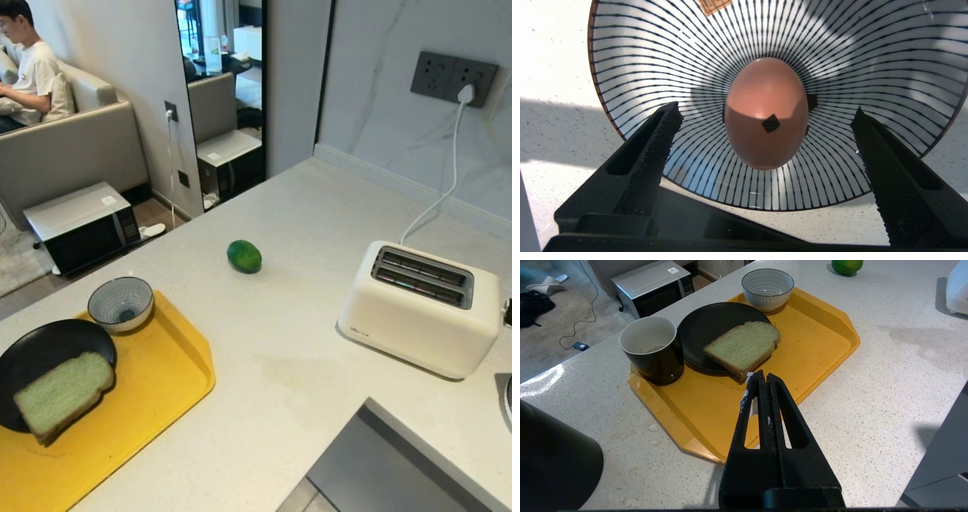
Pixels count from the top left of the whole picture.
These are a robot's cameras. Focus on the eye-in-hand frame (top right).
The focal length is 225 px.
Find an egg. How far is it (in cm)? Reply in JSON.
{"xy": [766, 113], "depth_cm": 10.3}
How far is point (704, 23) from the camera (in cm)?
11.4
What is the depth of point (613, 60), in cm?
11.8
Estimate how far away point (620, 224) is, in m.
0.062
